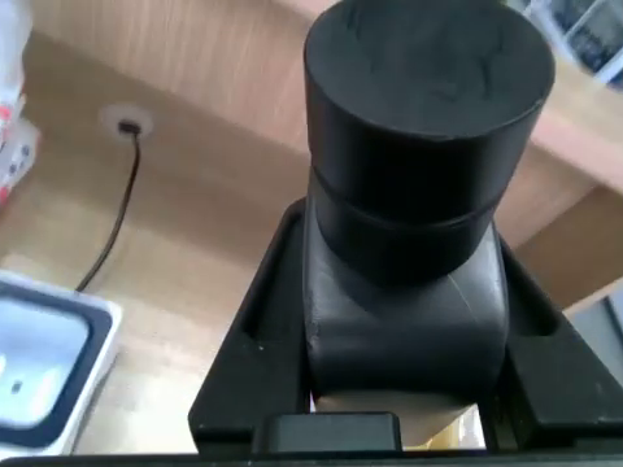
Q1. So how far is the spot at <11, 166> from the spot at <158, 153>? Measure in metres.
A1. 0.164m

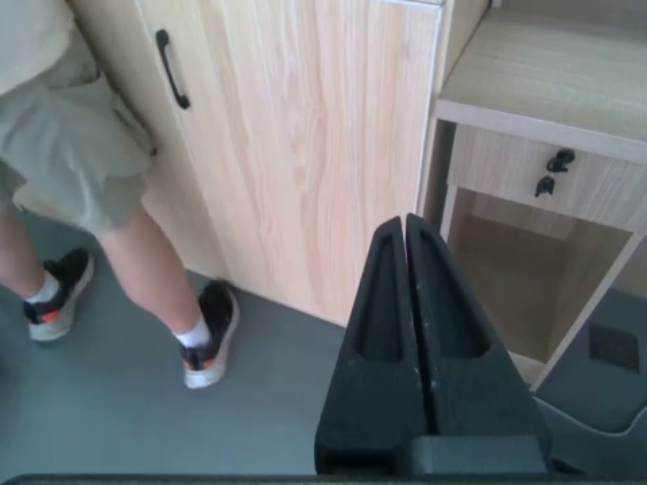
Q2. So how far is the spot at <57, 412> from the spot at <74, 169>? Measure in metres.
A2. 0.628m

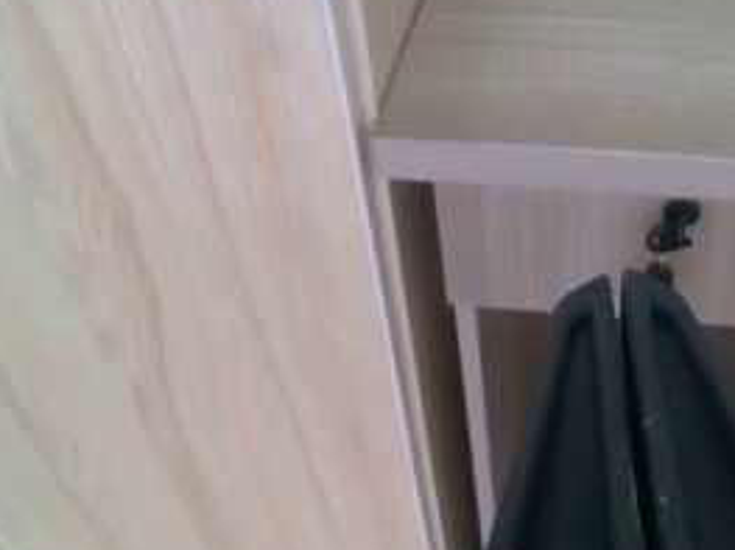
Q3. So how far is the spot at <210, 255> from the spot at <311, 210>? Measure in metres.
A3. 0.083m

